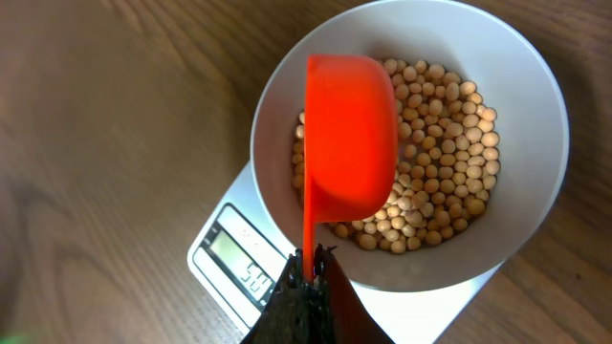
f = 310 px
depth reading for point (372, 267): 13.6 centimeters
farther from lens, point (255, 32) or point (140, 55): Point (140, 55)
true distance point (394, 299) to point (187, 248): 16.2 centimeters
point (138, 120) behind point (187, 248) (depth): 4.1 centimeters
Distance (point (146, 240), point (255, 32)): 19.8 centimeters
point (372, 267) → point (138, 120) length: 25.5 centimeters
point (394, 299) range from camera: 17.0 centimeters
